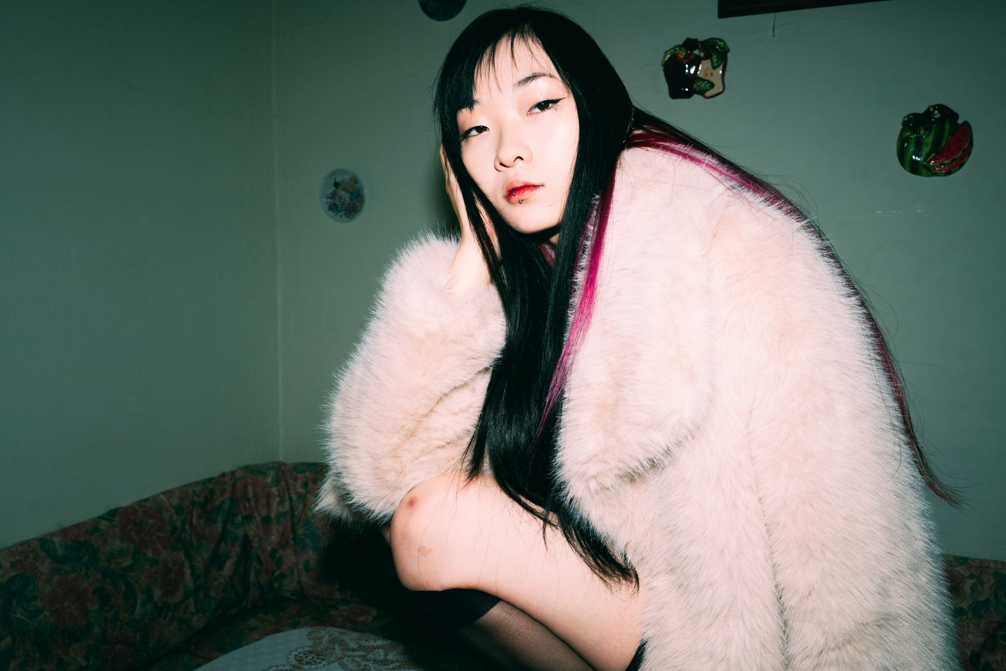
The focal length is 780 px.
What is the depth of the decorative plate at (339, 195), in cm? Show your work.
Edges: (342, 168), (342, 222)
Actual size ≈ 12.0 cm
Size in pixels = 222 − 168 = 54 px
Distance = focal length × actual size / size in pixels = 780 × 12.0 / 54 = 173.3 cm
